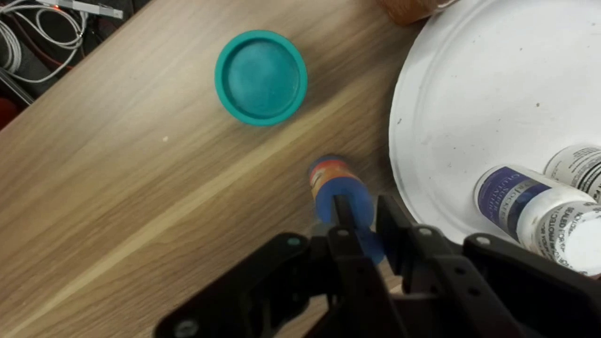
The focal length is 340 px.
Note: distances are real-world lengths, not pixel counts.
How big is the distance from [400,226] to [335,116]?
12.8 cm

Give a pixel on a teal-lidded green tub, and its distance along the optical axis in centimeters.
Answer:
(261, 78), 19.3 centimeters

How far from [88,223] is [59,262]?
4.8 cm

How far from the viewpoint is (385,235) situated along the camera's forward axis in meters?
0.16

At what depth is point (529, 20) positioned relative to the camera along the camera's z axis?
0.23 meters

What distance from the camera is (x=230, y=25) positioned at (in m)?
0.23

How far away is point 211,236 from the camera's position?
0.914 ft

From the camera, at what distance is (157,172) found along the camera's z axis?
26.2 centimetres

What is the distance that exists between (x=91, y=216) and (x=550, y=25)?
0.36m

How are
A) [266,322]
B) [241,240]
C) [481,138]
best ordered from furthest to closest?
1. [241,240]
2. [481,138]
3. [266,322]

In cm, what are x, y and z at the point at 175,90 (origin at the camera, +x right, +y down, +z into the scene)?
(-9.0, -5.7, 24.3)

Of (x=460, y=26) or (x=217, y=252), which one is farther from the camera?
(x=217, y=252)

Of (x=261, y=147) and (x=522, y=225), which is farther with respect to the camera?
(x=261, y=147)

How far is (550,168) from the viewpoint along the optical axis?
254mm

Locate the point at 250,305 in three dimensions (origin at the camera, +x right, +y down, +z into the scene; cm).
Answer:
(-1.4, 3.6, 9.3)

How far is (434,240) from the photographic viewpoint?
0.401 ft

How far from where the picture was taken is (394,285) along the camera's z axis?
0.959 ft

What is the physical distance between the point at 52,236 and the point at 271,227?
7.04 inches
